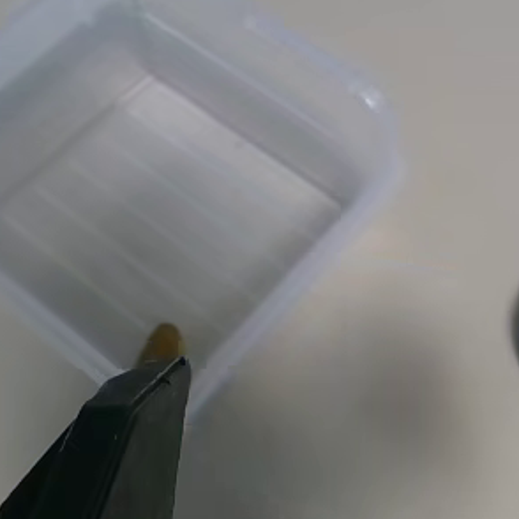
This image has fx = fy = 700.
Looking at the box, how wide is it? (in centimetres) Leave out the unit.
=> 10.7
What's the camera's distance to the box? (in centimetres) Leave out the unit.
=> 21.7
